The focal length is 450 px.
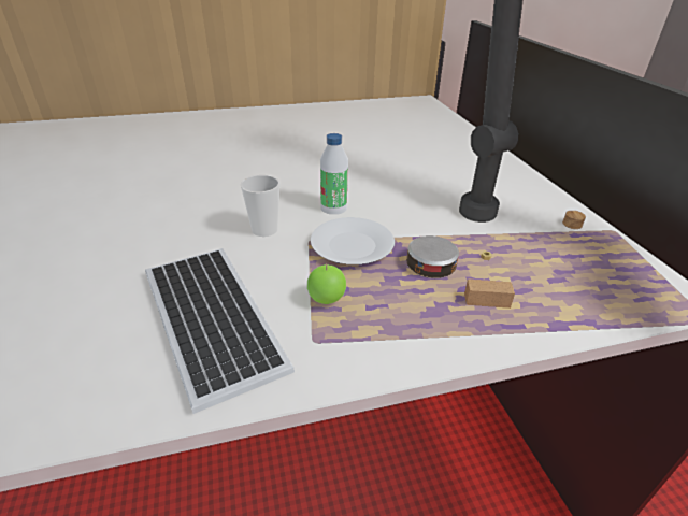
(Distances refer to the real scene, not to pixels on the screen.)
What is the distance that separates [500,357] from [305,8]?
1162mm

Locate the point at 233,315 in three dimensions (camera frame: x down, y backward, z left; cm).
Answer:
(8.2, -65.0, 15.8)

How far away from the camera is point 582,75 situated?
1071mm

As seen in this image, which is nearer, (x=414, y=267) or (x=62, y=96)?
(x=414, y=267)

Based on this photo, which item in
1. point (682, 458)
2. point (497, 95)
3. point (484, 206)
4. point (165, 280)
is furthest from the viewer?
point (682, 458)

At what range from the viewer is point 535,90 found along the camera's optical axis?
4.048 ft

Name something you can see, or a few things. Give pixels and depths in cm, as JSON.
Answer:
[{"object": "bottle", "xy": [333, 176], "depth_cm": 86.5}, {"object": "plate", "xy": [352, 240], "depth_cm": 83.2}, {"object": "box", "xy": [489, 294], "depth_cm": 68.3}, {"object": "cylinder", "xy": [574, 219], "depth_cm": 87.4}]

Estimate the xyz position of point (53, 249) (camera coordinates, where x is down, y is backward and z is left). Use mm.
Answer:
(-14, -800, 512)

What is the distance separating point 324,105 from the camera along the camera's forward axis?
146.7 cm

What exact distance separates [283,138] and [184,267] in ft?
2.010

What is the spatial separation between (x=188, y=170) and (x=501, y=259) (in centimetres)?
72.6

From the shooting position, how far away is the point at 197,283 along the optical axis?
711 millimetres

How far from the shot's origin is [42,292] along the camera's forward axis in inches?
27.85

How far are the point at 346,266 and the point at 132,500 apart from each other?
1.109 metres

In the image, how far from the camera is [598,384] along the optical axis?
3.807 ft

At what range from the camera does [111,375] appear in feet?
1.905

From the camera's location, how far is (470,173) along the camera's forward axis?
1.079 meters

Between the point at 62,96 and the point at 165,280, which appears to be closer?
the point at 165,280
